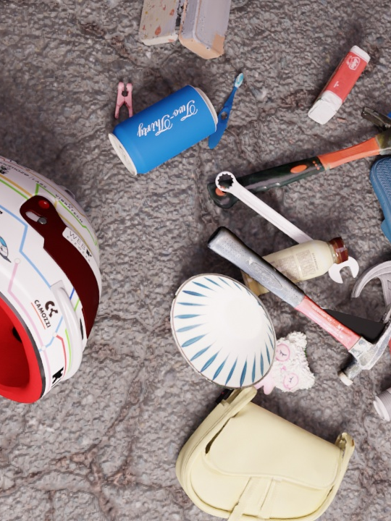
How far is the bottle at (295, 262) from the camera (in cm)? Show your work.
Edges: (244, 281), (347, 248)
True size parallel to the image plane: about 16.4 cm
Size in the image = sqrt((347 - 244)^2 + (281 - 248)^2) = 108 px
Focal length: about 660 px
Distance from the camera = focal length * true size / size in the image = 660 * 16.4 / 108 = 100.2 cm
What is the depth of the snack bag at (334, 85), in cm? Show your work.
Edges: (362, 49), (316, 122)
True size parallel to the image plane: about 13.7 cm
Size in the image = sqrt((362 - 316)^2 + (122 - 49)^2) = 86 px
Distance from the camera = focal length * true size / size in the image = 660 * 13.7 / 86 = 105.1 cm
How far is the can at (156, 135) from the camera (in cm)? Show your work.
Edges: (118, 156), (210, 101)
True size parallel to the image plane: about 15.7 cm
Size in the image = sqrt((210 - 118)^2 + (156 - 101)^2) = 107 px
Distance from the camera = focal length * true size / size in the image = 660 * 15.7 / 107 = 96.8 cm
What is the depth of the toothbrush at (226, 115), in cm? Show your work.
Edges: (242, 72), (211, 148)
True size parallel to the image plane: about 12.8 cm
Size in the image = sqrt((242 - 211)^2 + (148 - 72)^2) = 82 px
Distance from the camera = focal length * true size / size in the image = 660 * 12.8 / 82 = 103.0 cm
